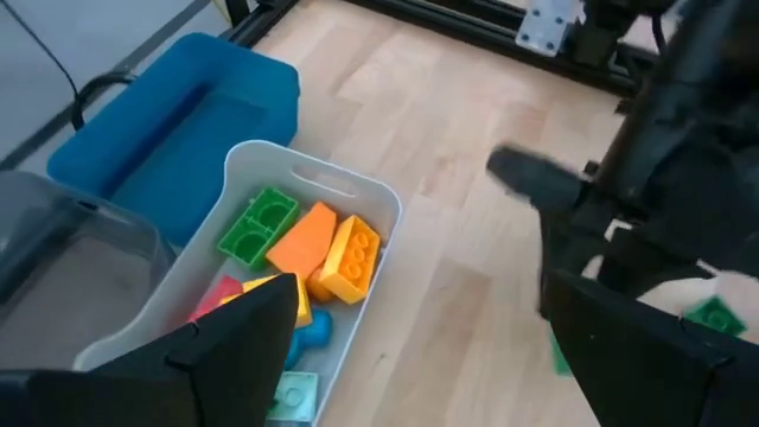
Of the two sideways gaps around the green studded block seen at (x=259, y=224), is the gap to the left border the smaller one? yes
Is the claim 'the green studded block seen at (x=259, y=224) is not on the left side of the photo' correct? no
